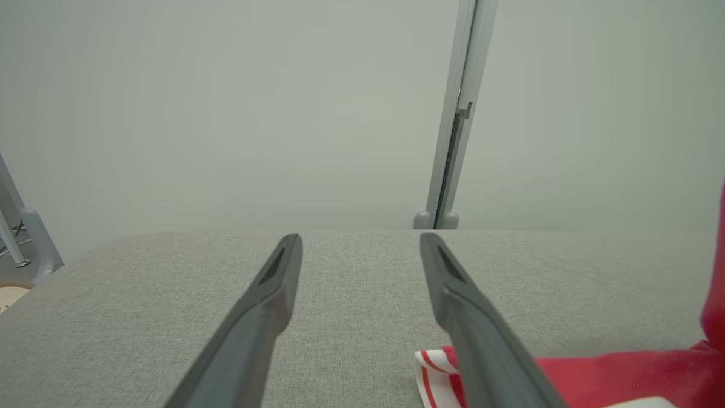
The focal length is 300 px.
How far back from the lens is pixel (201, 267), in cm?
32.4 centimeters.
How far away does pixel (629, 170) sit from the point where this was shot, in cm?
72.5 centimeters.
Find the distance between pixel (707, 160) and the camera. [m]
0.720 meters.
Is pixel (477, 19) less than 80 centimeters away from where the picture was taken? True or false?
True.
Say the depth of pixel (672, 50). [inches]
23.9 inches.
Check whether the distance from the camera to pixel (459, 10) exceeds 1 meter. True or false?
False.
